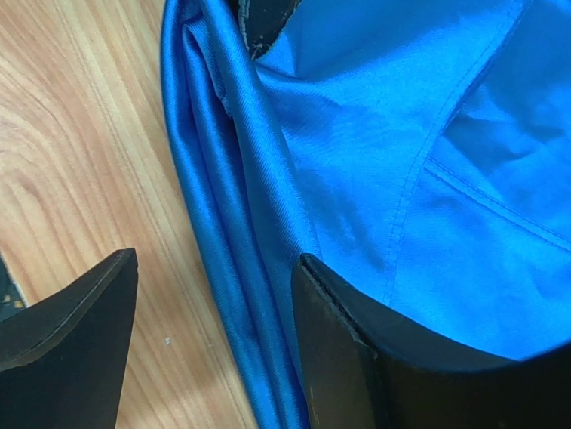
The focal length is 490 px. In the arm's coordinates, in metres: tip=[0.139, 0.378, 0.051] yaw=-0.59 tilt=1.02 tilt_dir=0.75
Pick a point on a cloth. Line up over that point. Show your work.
Cloth: at (443, 143)
Spot straight below the gripper: (179, 263)
Error right in the image ~ 0.122 m
Error up in the image ~ 0.054 m
Image right, in the arm's axes = (cos(yaw), sin(yaw)) = (cos(-0.59), sin(-0.59)) = (0.831, -0.556)
Image up, in the arm's axes = (-sin(yaw), cos(yaw)) = (0.556, 0.831)
Move = error right * image right + error up * image up = 0.122 * (0.831, -0.556) + 0.054 * (0.556, 0.831) = (0.131, -0.023) m
New position = tip + move = (0.139, 0.378) + (0.131, -0.023) = (0.270, 0.355) m
Length of the move = sqrt(0.131**2 + (-0.023)**2) = 0.133 m
Already lined up (within 0.02 m)? 0.133 >= 0.02, so no
